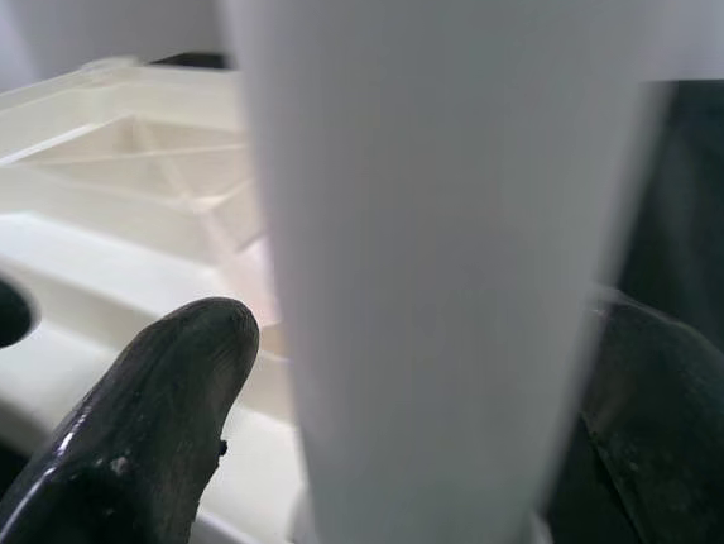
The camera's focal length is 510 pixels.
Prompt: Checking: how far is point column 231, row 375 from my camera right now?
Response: about 9 cm

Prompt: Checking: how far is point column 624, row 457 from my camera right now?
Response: about 7 cm

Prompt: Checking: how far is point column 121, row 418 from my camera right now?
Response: about 6 cm

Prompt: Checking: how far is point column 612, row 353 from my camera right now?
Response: about 7 cm

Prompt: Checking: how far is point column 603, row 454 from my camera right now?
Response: about 8 cm

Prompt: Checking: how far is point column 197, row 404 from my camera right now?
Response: about 7 cm

